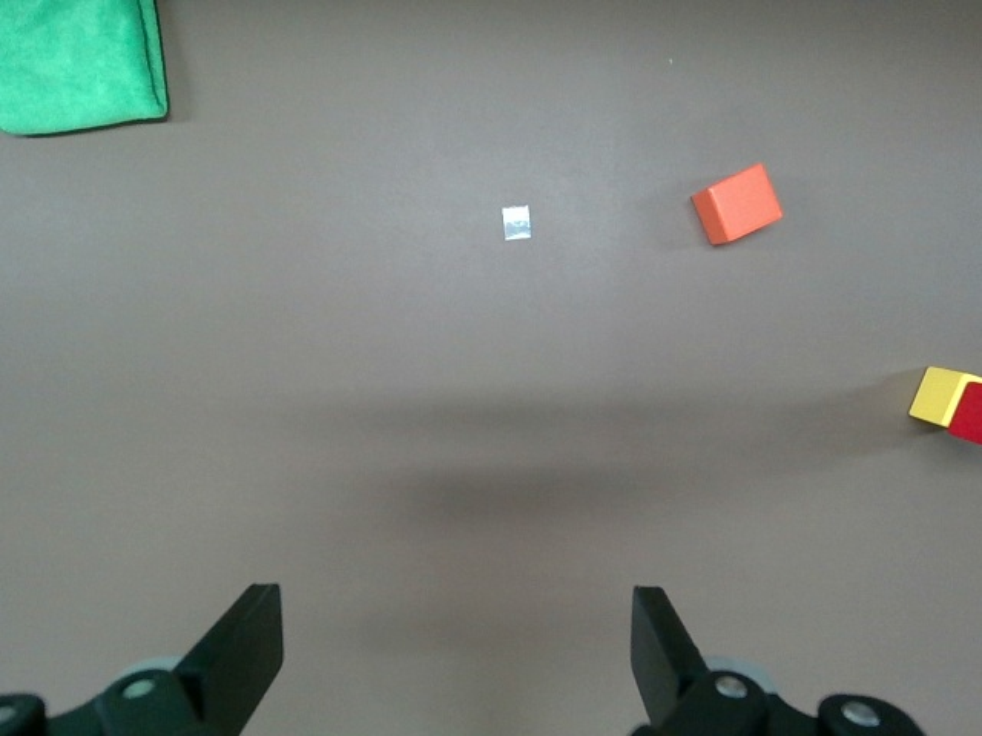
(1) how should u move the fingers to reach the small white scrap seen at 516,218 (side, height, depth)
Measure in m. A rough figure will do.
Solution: 0.03 m to the right, then 0.17 m up, then 0.40 m forward
